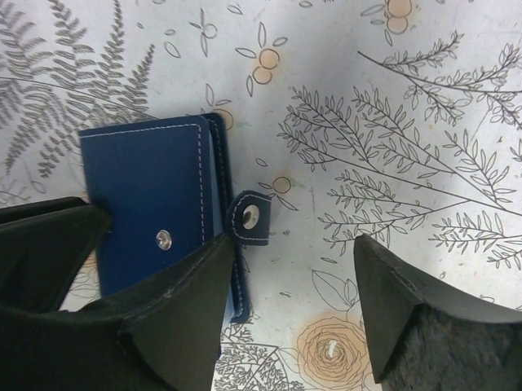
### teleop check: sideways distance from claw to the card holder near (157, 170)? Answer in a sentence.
Laterally, the card holder lies away from the gripper tips by 5.8 cm to the left.

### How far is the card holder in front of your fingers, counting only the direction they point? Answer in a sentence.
Along where the gripper points, the separation between its tips and the card holder is 2.5 cm.

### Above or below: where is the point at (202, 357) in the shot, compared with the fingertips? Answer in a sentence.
In the shot, the point at (202, 357) is below the fingertips.

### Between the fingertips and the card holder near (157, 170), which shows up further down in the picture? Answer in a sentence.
In the picture, the fingertips appear further down.

